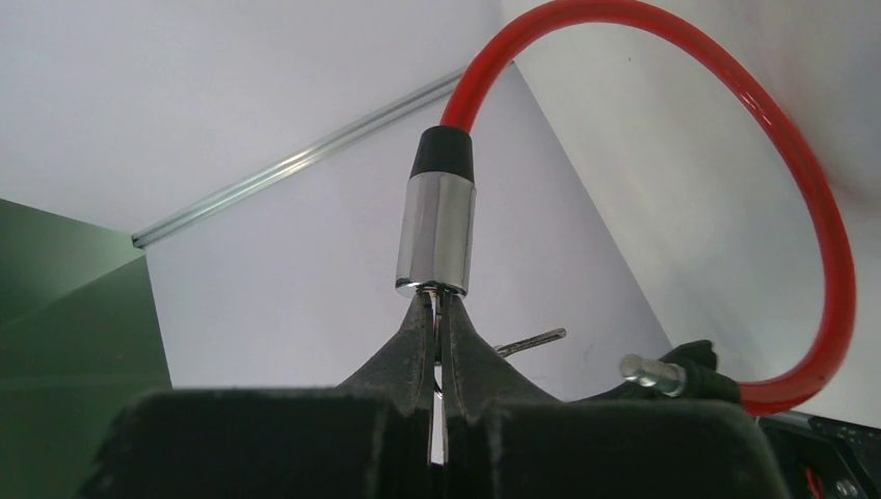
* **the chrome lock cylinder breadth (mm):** 23
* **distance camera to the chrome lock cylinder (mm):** 141
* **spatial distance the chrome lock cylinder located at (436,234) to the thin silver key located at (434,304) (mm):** 23
